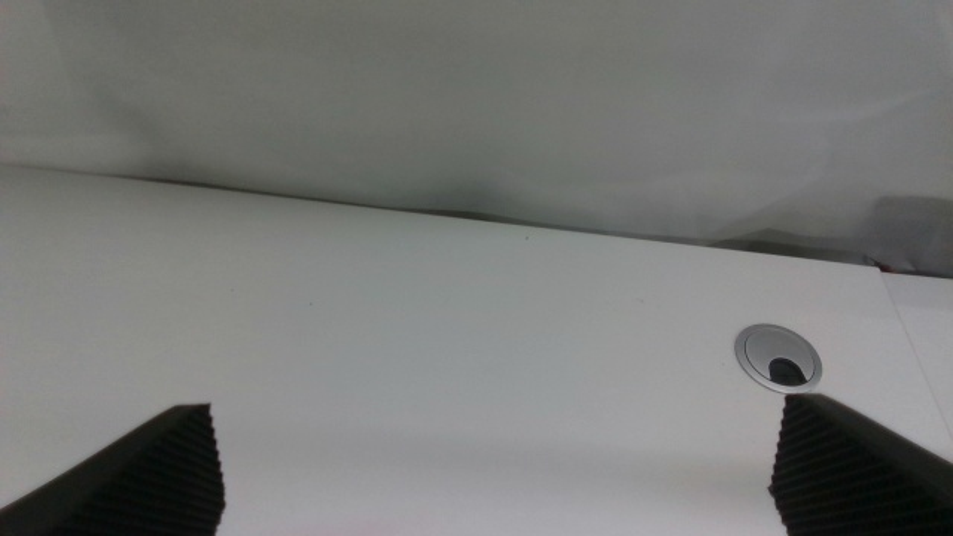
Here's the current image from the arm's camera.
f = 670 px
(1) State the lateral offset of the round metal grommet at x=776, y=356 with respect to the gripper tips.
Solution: Right by 189 mm
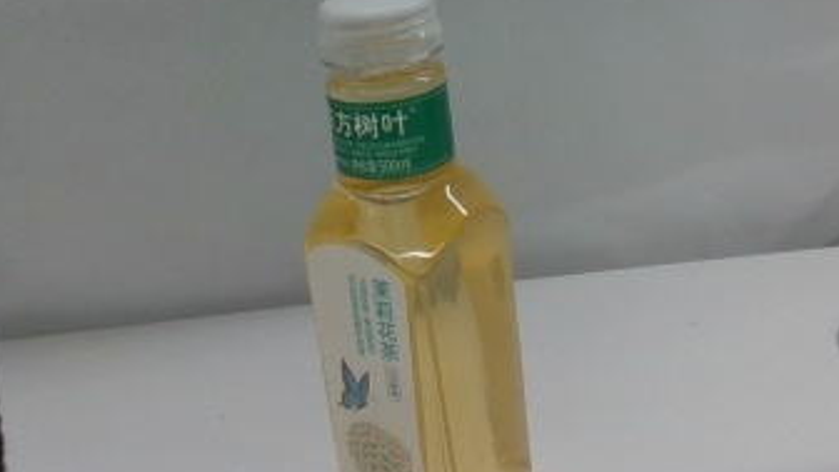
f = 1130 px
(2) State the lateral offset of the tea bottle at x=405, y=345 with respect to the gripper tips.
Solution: Left by 11 mm
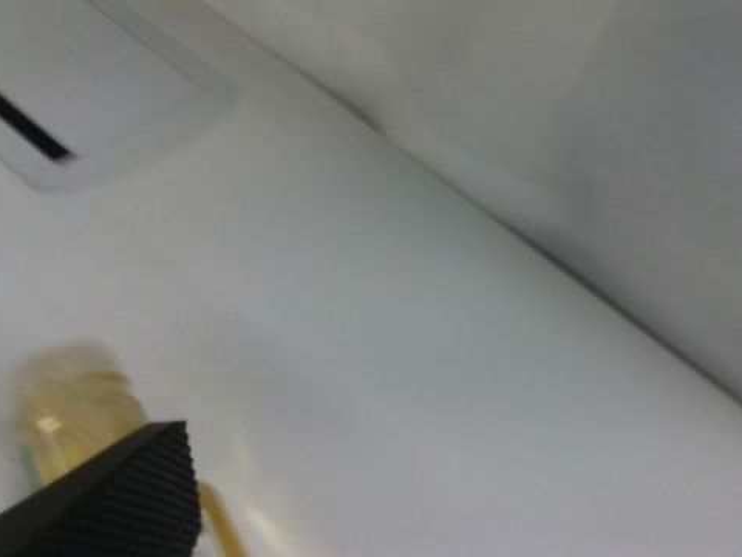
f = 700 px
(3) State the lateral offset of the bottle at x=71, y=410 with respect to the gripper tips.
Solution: Left by 164 mm
